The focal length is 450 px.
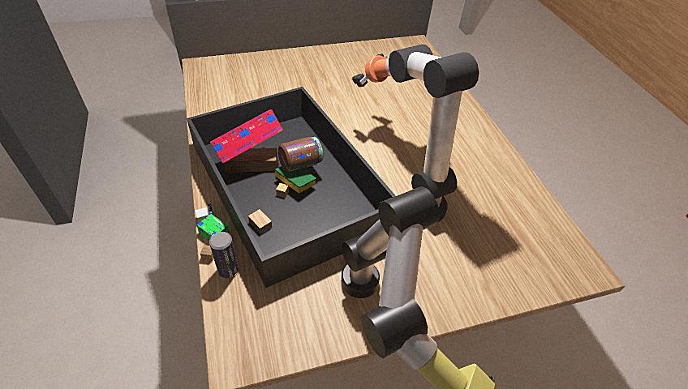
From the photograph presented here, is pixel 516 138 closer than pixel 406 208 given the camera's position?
No

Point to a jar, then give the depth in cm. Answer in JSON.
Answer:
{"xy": [300, 154], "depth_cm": 129.4}

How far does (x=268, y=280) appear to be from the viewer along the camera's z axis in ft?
3.662

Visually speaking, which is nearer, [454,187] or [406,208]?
[406,208]

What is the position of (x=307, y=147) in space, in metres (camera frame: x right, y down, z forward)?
(-0.106, -0.139, 1.307)

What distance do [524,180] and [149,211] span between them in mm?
1730

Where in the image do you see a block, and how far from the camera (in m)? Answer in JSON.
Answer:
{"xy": [260, 221], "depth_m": 1.237}

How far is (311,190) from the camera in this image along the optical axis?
1365mm

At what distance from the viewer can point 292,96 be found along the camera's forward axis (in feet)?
5.007

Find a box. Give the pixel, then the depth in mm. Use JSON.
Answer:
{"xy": [246, 135], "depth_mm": 1302}

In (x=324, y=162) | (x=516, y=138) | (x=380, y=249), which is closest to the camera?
(x=380, y=249)

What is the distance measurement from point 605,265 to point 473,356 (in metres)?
0.747

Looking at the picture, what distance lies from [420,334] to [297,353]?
0.411 m

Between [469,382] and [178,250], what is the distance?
165.8 centimetres

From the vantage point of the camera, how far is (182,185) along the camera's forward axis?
2.339 m

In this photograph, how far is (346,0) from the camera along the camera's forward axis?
1843 mm

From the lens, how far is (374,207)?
4.354 feet

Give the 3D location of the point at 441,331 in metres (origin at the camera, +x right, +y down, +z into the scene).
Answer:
(0.236, 0.332, 1.075)

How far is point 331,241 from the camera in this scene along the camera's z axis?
1.140 metres

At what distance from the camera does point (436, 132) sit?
1111 millimetres
